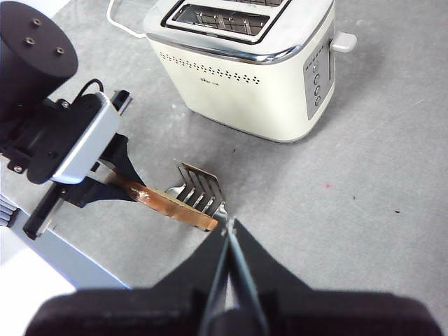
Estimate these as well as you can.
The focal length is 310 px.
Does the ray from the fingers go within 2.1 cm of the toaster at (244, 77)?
no
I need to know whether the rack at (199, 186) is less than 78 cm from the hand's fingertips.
yes
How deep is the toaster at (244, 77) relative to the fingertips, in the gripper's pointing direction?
about 291 mm
